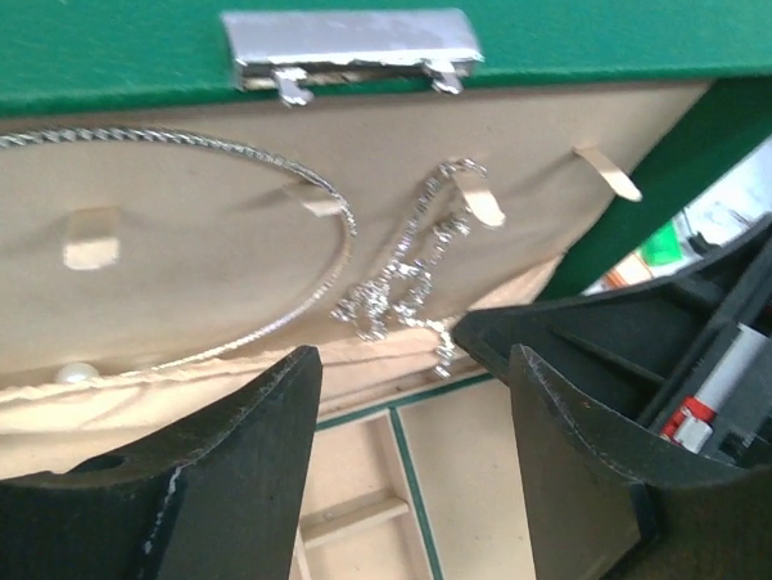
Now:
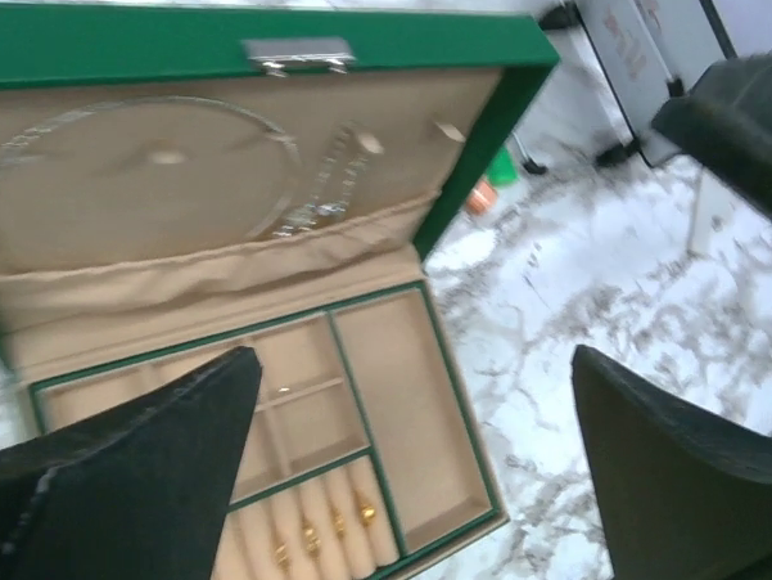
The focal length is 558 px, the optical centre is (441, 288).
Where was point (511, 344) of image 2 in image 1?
hidden
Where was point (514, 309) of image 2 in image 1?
hidden
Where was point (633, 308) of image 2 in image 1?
out of view
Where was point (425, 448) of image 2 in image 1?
out of view
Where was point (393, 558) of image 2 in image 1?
out of view
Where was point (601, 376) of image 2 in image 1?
on the gripper
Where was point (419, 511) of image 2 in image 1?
out of view
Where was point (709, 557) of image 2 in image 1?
on the gripper
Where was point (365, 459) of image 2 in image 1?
out of view
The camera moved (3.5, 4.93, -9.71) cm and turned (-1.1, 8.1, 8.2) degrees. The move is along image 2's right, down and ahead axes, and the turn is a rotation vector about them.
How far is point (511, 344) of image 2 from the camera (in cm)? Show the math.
Match in image 1: hidden, so can't triangulate
Depth by eye ≈ 45.8 cm
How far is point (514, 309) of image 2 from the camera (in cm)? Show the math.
Match in image 1: hidden, so can't triangulate
Depth by eye ≈ 46.7 cm
